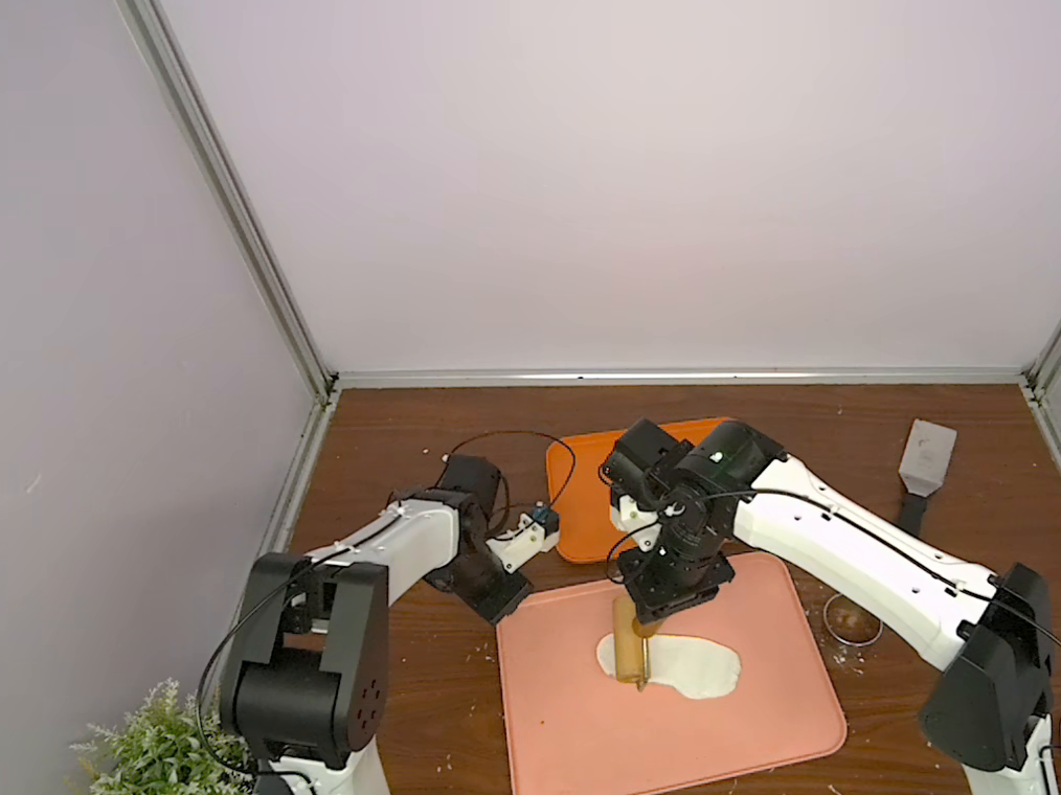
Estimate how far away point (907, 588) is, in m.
0.52
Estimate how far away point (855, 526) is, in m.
0.54
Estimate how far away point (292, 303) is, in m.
1.15
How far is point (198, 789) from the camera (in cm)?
68.1
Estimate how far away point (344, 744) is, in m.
0.50
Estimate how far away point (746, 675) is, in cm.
90.3
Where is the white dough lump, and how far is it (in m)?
(704, 671), 0.910 m
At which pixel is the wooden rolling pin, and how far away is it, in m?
(629, 656), 0.858 m
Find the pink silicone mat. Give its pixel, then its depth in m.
(558, 699), 0.901 m
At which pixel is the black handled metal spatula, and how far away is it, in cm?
(923, 468), 112.4 cm
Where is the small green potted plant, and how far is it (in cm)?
(163, 786), 67.4 cm
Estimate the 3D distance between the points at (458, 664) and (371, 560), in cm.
43.3
